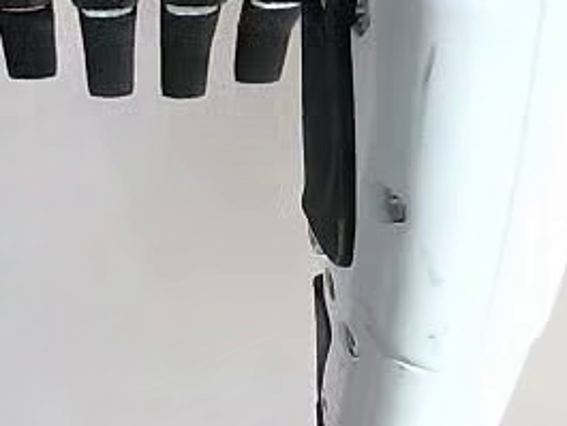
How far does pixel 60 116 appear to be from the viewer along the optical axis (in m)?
0.636

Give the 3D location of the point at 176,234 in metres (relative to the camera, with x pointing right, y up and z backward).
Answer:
(-0.123, -0.025, -0.793)

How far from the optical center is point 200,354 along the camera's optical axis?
0.845 meters

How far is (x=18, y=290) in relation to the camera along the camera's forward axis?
2.024 ft

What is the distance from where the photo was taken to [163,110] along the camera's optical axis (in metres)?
0.756

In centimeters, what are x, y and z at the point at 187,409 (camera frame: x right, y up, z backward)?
(-11.6, -22.9, -83.4)

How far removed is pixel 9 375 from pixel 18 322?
0.048m

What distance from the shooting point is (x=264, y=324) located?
0.959 metres

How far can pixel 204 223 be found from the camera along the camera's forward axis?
2.732 feet

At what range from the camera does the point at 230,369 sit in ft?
2.952

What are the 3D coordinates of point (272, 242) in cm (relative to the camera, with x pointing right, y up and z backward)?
(-1.8, -3.9, -95.9)

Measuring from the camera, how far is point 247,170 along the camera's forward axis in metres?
0.895

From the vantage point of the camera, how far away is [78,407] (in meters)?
0.691
